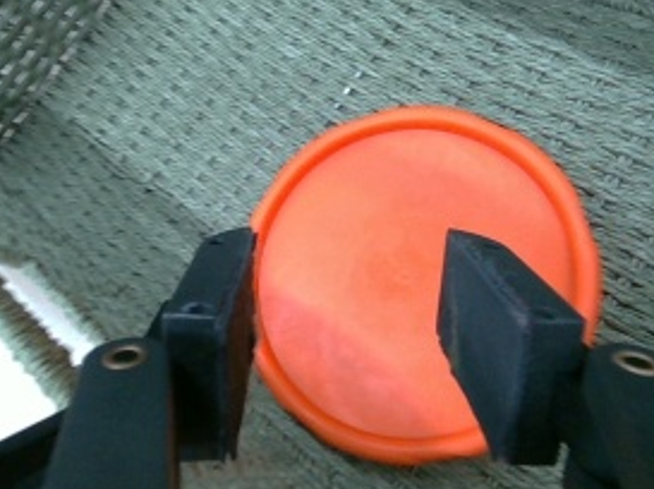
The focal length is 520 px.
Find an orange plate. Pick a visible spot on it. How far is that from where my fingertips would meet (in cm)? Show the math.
Where the fingertips would meet: pixel (337, 260), depth ≈ 11.2 cm
Orange plate: pixel (418, 171), depth ≈ 22.6 cm
Forward = object depth − fingertip depth = 22.6 − 11.2 = 11.4 cm
Right of the fingertips ≈ 4.4 cm
Down from the fingertips ≈ -3.2 cm
Total distance = √(forward² + right² + down²) = √(11.4² + 4.4² + (-3.2)²) = 12.6 cm
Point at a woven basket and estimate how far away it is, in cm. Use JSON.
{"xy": [73, 116], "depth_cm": 33.4}
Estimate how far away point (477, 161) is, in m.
0.22
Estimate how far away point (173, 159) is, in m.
0.30
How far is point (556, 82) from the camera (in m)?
0.24
